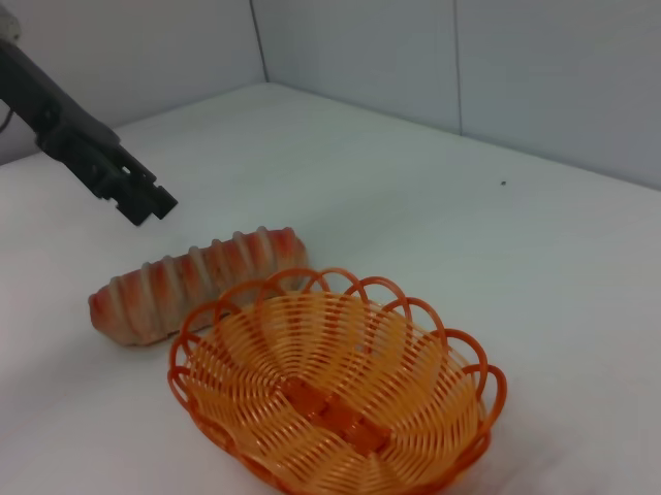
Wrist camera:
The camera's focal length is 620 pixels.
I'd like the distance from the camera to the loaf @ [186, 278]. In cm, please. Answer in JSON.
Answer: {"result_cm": 39.7}
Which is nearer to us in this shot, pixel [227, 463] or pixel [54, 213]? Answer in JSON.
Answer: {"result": "pixel [227, 463]"}
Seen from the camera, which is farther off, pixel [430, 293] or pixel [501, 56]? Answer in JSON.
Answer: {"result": "pixel [501, 56]"}
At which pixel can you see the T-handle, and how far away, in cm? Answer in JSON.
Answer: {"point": null, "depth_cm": null}
